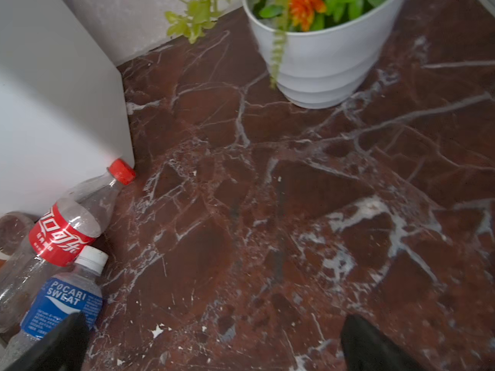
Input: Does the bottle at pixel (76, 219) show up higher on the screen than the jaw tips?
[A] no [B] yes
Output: B
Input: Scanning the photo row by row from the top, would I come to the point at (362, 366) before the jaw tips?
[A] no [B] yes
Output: A
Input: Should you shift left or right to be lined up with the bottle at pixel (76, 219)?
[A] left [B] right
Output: A
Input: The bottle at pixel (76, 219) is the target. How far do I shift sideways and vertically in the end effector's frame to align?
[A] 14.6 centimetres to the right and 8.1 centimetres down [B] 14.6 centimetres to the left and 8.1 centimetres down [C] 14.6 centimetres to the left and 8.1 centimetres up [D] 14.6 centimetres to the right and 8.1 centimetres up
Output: B
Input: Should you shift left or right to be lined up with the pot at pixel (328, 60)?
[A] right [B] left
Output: A
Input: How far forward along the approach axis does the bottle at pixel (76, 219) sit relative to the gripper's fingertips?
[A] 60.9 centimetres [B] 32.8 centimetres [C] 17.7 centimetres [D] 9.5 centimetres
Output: C
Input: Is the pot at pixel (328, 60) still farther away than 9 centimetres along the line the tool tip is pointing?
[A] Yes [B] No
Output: A
